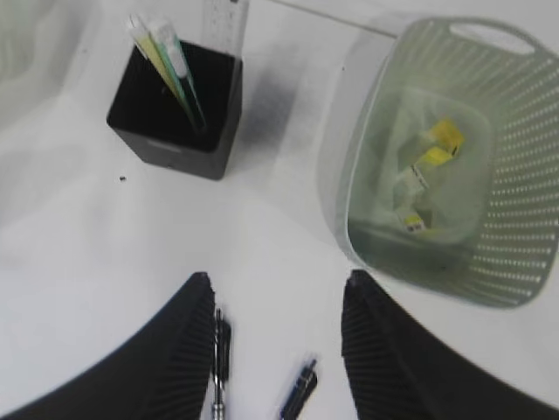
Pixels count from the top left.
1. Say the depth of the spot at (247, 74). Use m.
Maybe 0.401 m.
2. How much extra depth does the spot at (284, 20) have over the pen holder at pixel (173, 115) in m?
Something like 0.122 m.
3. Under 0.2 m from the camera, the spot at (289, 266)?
no
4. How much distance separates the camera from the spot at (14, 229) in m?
It's roughly 0.361 m from the lens.
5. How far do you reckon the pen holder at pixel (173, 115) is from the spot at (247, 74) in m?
My estimate is 0.131 m.
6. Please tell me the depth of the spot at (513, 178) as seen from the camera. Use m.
About 0.368 m from the camera.
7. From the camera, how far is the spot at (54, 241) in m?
Its depth is about 0.362 m.
